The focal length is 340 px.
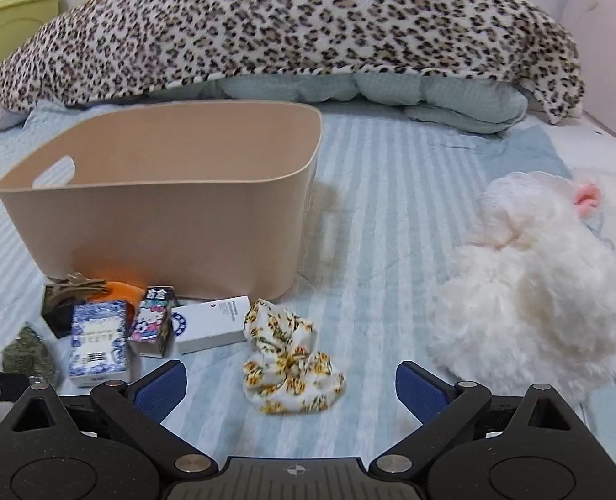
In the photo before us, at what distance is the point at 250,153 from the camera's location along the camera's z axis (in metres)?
0.38

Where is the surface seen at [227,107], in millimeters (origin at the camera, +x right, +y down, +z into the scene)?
(-88, -162, 352)

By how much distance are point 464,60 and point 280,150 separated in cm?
44.9

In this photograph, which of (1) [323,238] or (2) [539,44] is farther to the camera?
(2) [539,44]

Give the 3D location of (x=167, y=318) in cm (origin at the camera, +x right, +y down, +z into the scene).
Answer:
(-10.5, 5.0, 23.8)

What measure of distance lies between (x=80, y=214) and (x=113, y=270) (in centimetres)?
5.8

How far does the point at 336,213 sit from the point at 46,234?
0.963ft

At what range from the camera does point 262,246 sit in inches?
9.02

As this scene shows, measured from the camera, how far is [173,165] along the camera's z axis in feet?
1.29

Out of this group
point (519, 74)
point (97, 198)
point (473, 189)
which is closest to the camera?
point (97, 198)

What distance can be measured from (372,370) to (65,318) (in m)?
0.25

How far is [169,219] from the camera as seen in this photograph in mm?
211

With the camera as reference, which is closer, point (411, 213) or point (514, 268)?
point (514, 268)

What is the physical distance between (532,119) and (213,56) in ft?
2.34

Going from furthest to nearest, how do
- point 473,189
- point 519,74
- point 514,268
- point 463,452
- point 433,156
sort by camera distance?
point 519,74, point 433,156, point 473,189, point 514,268, point 463,452

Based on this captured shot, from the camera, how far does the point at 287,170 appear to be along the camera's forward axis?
38.6cm

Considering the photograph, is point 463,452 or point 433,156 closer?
point 463,452

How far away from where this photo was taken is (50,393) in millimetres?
67

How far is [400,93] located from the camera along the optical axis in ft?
2.18

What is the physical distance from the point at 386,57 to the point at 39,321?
679 mm

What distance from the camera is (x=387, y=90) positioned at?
2.195 ft

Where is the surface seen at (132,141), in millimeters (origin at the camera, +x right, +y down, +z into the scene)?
(-218, -142, 376)

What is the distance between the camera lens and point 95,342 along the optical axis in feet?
0.68
